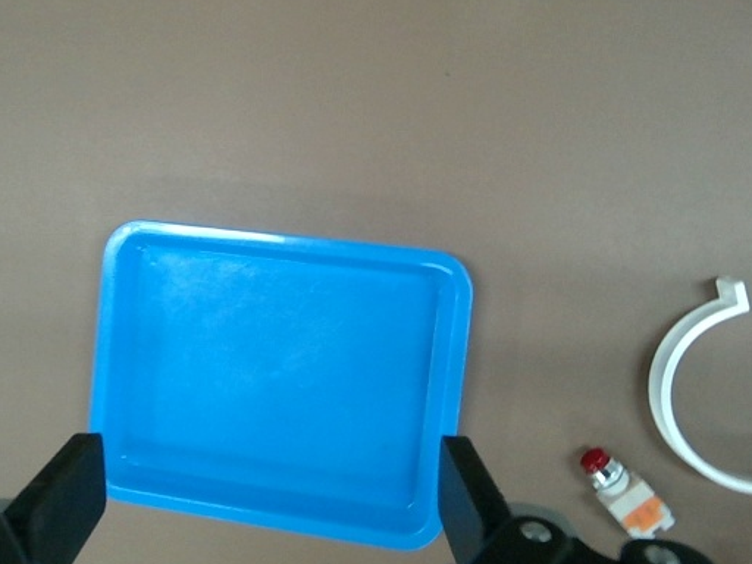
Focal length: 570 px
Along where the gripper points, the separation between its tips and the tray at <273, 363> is 36.8 centimetres.
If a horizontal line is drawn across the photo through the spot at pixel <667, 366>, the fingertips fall below it.
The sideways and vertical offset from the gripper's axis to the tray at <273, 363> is 2.2 centimetres to the left and 7.6 centimetres down.
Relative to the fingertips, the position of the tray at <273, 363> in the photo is higher.
